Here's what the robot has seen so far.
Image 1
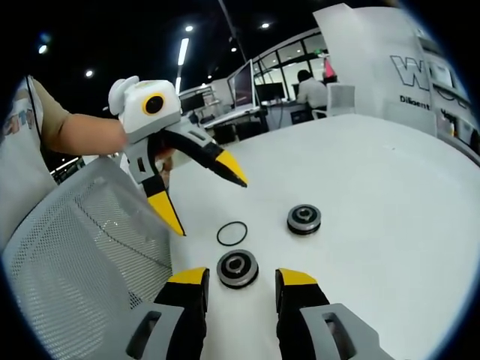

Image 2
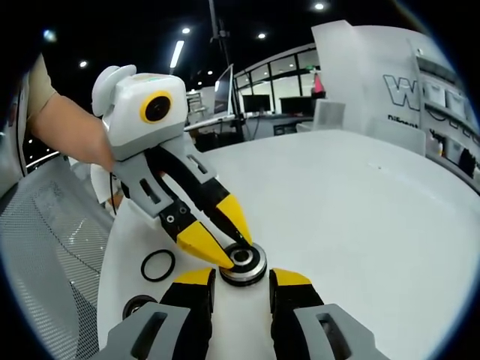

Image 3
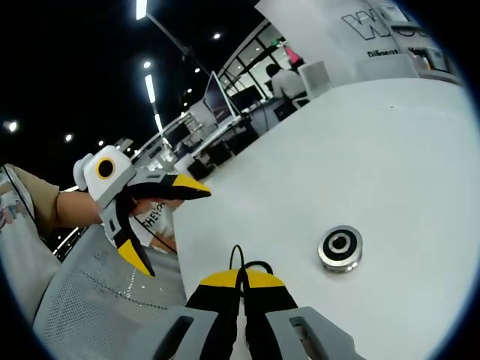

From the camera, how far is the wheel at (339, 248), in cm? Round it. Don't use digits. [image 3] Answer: eleven centimetres
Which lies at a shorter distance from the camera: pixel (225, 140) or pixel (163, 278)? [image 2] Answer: pixel (163, 278)
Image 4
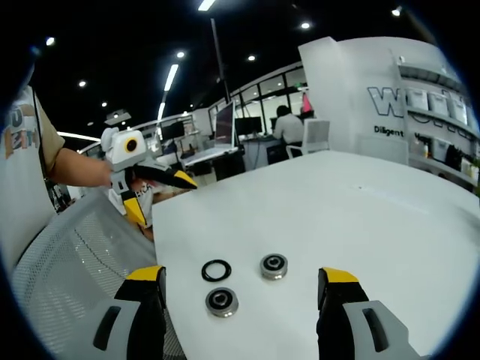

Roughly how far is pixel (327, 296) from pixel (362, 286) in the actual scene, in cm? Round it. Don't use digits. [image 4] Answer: sixteen centimetres
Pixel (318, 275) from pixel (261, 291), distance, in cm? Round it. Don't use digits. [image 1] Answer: six centimetres
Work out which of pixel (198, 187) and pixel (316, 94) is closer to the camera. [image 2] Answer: pixel (198, 187)
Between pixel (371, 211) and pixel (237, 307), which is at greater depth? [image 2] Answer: pixel (371, 211)
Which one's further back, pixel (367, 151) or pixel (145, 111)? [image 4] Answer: pixel (145, 111)
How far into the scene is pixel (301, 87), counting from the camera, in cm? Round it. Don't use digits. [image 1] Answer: one hundred fifty-five centimetres
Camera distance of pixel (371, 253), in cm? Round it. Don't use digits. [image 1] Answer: twelve centimetres
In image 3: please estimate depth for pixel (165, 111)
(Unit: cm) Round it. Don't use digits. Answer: three hundred sixty-six centimetres
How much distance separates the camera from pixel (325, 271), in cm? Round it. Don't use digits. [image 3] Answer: twelve centimetres
